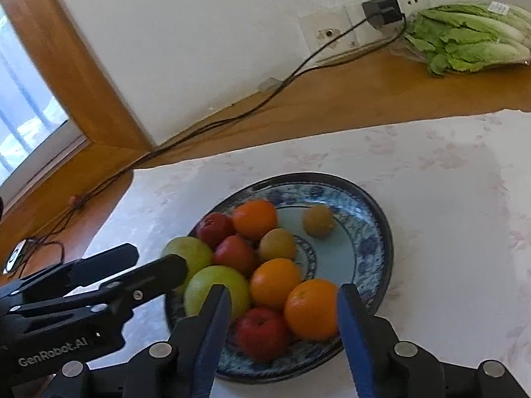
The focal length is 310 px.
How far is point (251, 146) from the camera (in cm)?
38.1
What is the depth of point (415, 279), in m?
0.180
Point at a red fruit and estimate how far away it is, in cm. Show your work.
Location: (260, 332)
Edges: (241, 317), (286, 352)
Size in the image = √((286 - 241)² + (352 - 317)²) = 57 px
Physical size ≈ 3.2 cm
Distance = focal length × physical size / size in the image = 310 × 3.2 / 57 = 17.4 cm
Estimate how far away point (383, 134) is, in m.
0.294
